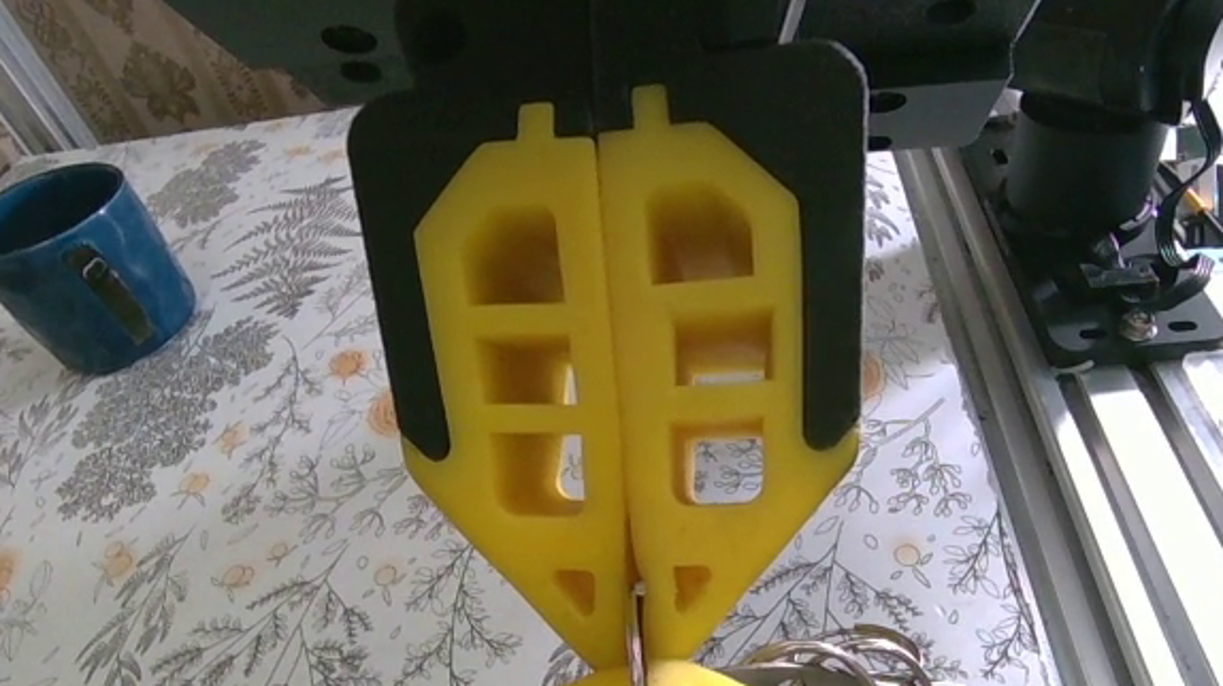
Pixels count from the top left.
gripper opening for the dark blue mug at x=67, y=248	8.4 cm
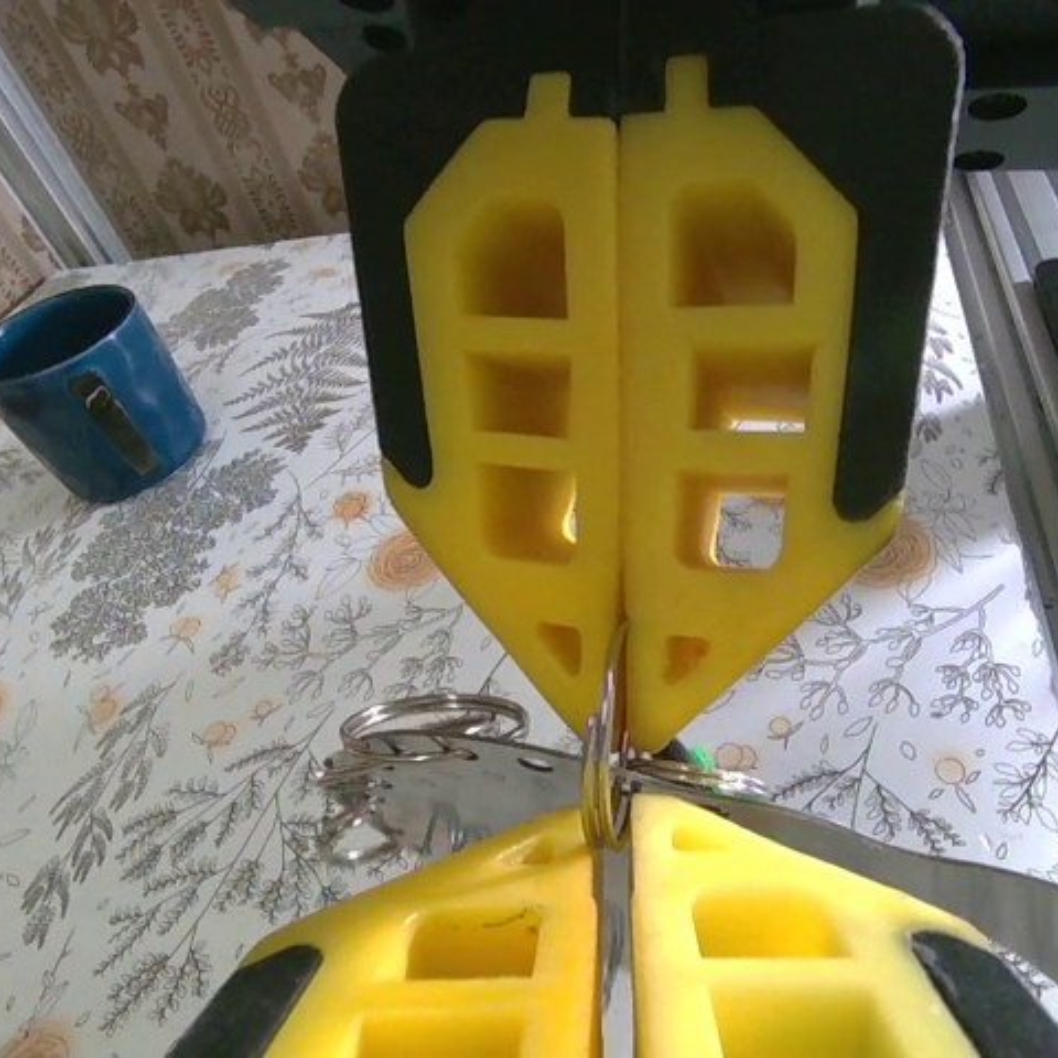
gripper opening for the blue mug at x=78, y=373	8.4 cm
